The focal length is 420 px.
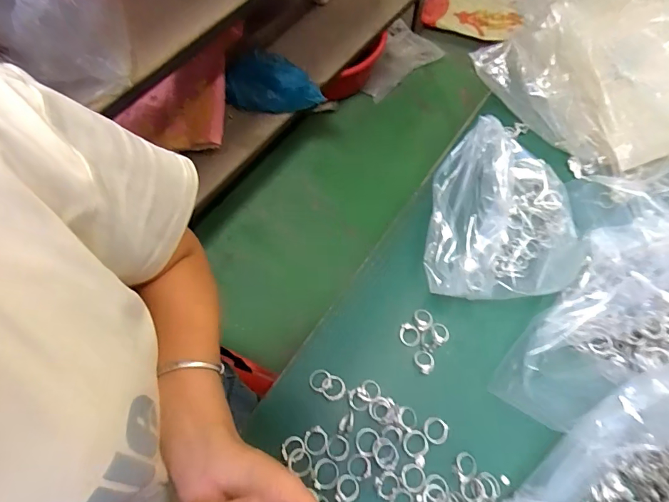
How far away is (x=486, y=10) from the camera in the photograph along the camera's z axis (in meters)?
1.584

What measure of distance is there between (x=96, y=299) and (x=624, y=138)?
555 mm

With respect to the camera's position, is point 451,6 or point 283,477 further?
point 451,6

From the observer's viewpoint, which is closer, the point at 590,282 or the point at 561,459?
the point at 561,459

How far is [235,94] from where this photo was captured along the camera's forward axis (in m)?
1.220

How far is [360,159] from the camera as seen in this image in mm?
1418

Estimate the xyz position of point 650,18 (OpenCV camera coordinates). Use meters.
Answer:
(0.444, -0.327, 0.579)

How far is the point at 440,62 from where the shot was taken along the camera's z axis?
1498 millimetres

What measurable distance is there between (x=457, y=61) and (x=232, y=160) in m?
0.914

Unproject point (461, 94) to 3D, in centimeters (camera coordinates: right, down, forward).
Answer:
(46.3, -57.1, 151.5)

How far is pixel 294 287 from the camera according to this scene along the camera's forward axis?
124.6cm

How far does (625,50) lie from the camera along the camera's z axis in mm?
545

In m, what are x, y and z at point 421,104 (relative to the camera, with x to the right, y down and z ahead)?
(0.316, -0.530, 1.502)

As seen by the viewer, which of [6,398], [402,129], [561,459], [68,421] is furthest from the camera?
[402,129]

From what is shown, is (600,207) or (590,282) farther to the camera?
(600,207)

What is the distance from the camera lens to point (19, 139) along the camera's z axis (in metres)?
0.193

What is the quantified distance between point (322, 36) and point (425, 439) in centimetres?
119.9

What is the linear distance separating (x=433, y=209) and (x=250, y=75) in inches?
34.15

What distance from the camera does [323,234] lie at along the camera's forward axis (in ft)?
4.361

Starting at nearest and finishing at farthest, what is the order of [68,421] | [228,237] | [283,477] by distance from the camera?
[68,421]
[283,477]
[228,237]

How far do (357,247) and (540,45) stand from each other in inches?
33.84

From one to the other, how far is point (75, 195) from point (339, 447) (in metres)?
0.297

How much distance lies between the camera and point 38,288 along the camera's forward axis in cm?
20.4
